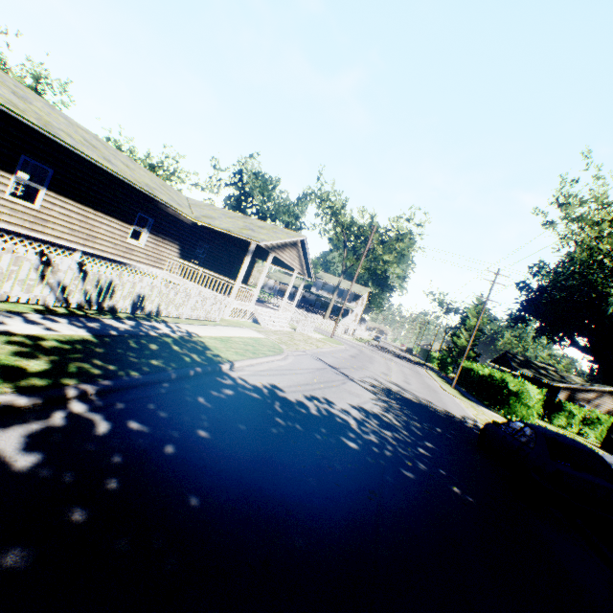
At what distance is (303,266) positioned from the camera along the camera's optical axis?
2456cm

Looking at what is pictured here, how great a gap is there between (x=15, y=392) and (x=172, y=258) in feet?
50.6

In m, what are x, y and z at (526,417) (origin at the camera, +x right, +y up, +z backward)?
(14.99, -7.55, -20.91)

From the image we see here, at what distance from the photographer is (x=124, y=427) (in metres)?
4.08

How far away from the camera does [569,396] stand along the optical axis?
125 ft

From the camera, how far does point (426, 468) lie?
22.2 feet

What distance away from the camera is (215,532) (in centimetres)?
301

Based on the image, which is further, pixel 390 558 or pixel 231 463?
pixel 231 463

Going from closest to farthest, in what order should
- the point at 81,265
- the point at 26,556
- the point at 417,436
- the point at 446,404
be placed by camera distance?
the point at 26,556 → the point at 81,265 → the point at 417,436 → the point at 446,404

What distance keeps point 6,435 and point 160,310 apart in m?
8.10

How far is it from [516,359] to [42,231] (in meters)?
51.3

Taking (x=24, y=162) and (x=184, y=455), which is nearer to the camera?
(x=184, y=455)

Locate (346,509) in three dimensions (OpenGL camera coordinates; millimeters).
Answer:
(544, -2773, -4195)

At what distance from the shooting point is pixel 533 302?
73.6 metres

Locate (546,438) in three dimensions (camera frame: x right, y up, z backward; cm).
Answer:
(600, -329, -766)

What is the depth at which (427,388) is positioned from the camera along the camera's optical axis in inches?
846

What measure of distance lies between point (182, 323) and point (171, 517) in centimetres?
881

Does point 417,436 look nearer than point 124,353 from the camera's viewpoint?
No

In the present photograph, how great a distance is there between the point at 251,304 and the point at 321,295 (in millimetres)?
42697

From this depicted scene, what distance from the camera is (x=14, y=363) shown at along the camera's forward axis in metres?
4.34

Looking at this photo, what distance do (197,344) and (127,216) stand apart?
31.5 ft

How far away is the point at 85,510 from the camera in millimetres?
2715

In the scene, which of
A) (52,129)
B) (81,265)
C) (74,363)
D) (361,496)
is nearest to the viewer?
(361,496)
